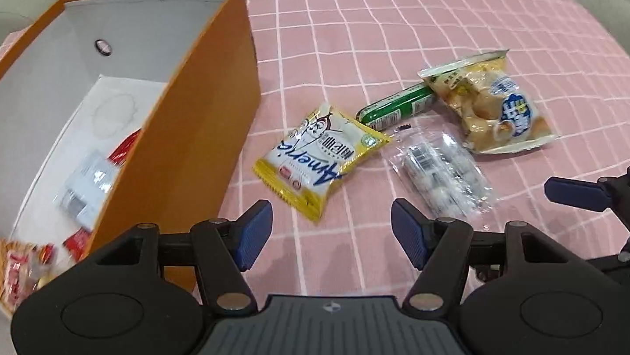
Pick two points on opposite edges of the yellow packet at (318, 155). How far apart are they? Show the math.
Real span ≈ 8.2 cm
Edge pixels: (280, 198), (352, 118)
Span in the image = √((352 - 280)² + (198 - 118)²) = 108 px
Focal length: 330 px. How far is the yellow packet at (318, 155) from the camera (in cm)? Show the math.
Depth = focal length · real span / span in the image = 330 · 8.2 / 108 = 25.1 cm
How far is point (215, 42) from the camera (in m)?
0.188
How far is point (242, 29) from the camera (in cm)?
22.6
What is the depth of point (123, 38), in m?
0.268
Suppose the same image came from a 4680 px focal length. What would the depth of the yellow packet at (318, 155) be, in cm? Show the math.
Depth = focal length · real span / span in the image = 4680 · 8.2 / 108 = 355.3 cm
